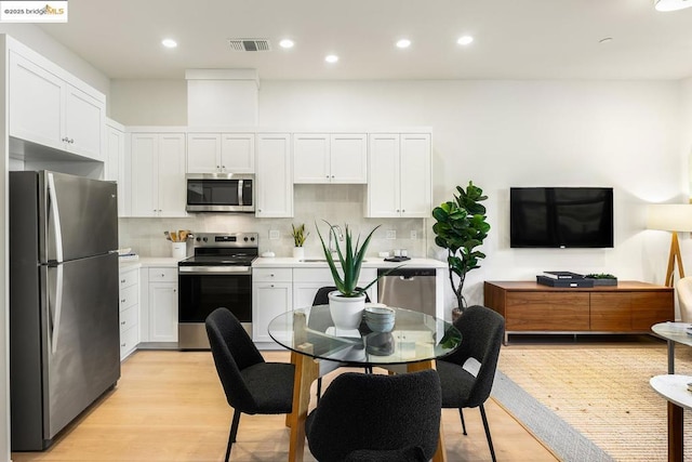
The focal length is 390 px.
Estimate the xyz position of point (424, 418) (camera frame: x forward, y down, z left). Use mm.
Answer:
(1403, 675, -283)

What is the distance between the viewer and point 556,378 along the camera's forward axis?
334cm

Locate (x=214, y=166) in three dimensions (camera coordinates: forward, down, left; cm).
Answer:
(420, -70, 142)

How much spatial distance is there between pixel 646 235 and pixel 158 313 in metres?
5.59

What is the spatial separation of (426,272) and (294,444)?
7.93 ft

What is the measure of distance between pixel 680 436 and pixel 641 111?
13.7 ft

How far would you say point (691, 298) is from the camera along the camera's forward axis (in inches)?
141

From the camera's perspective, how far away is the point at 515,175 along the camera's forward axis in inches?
183

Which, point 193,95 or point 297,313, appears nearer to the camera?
point 297,313

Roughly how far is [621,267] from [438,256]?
219cm

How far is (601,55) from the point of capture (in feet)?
13.0

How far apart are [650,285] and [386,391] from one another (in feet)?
14.3

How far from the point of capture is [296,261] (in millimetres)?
4129

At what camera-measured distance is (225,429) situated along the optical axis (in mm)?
2535

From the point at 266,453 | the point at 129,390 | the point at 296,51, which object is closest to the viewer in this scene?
the point at 266,453

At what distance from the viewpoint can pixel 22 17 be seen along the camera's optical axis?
9.62ft

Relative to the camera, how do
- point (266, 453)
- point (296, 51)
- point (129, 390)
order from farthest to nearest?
point (296, 51), point (129, 390), point (266, 453)

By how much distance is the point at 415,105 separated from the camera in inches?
182

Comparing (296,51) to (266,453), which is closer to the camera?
(266,453)

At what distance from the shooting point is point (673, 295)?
4086 mm

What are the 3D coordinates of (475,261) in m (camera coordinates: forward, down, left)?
(4.18, 0.33, -1.39)

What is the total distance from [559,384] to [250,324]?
9.37ft

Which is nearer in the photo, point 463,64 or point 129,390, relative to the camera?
point 129,390
